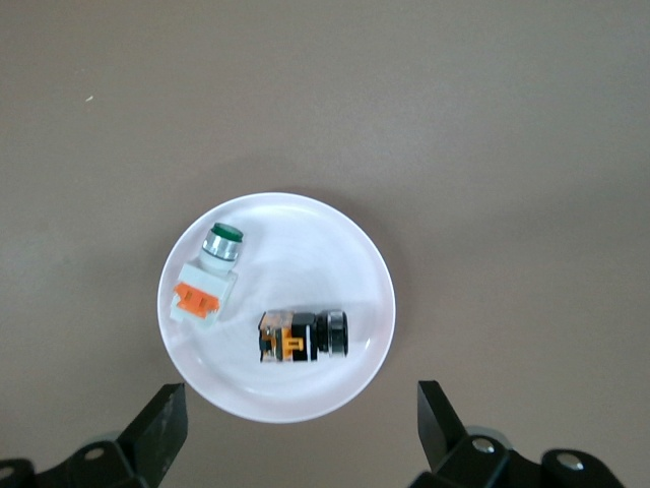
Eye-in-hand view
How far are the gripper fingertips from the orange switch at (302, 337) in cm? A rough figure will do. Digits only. 13
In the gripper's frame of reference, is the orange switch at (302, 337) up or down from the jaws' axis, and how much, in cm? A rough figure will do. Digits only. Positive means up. -2
